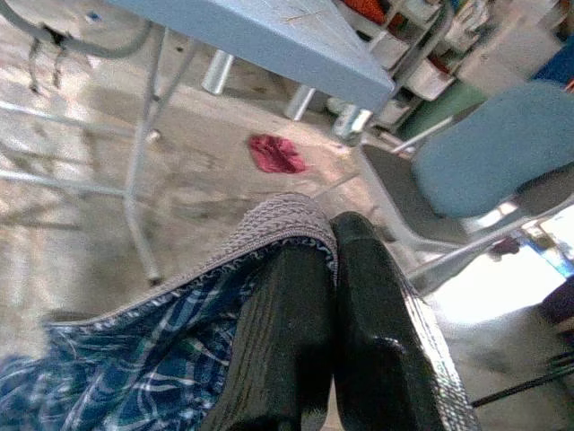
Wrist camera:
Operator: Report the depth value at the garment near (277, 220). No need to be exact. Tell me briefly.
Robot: I'd say 8 centimetres.
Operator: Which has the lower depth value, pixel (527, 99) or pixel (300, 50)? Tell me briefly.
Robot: Pixel (300, 50) sits closer.
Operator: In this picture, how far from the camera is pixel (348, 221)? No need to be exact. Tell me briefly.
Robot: About 8 centimetres.
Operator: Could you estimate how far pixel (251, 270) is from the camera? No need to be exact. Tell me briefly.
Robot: Looks like 7 centimetres.
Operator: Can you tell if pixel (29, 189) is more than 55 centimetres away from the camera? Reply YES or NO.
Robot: YES.
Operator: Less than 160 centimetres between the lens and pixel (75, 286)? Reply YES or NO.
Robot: YES.
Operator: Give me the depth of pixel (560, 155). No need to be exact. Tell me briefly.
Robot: Looks like 89 centimetres.
